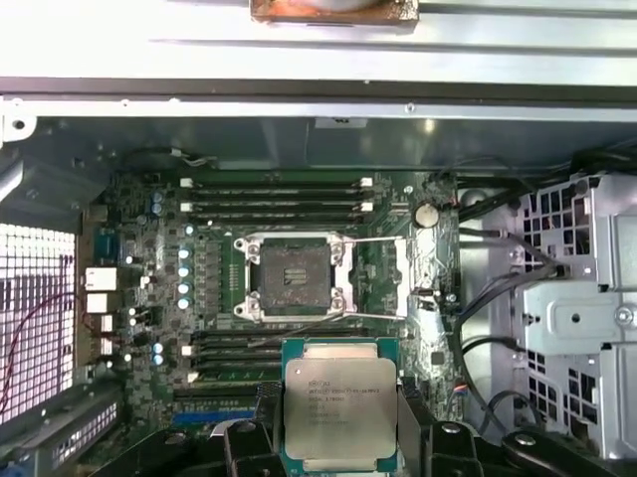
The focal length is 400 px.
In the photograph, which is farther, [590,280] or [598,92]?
[590,280]

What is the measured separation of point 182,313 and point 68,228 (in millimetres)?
108

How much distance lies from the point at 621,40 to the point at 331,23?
11.33 inches

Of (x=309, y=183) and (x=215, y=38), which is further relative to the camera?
(x=215, y=38)

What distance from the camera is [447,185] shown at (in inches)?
13.70

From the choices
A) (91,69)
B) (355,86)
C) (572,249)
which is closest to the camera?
(355,86)

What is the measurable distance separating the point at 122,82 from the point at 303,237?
185 mm

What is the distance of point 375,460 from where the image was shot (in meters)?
0.150

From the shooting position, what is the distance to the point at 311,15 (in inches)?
14.15

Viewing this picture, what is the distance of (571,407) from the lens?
294 mm

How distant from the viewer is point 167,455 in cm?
9.5

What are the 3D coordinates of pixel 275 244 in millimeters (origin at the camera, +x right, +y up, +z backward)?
(-35, -2, -335)

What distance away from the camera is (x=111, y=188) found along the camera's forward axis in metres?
0.328

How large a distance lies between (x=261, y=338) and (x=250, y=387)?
41 mm

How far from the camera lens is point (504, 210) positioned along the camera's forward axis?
0.368m

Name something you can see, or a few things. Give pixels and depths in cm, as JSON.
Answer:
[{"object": "cpu", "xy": [339, 401], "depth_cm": 15.0}]

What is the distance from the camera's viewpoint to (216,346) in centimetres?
32.6

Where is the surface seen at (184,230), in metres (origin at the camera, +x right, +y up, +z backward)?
(-0.110, 0.011, -0.331)
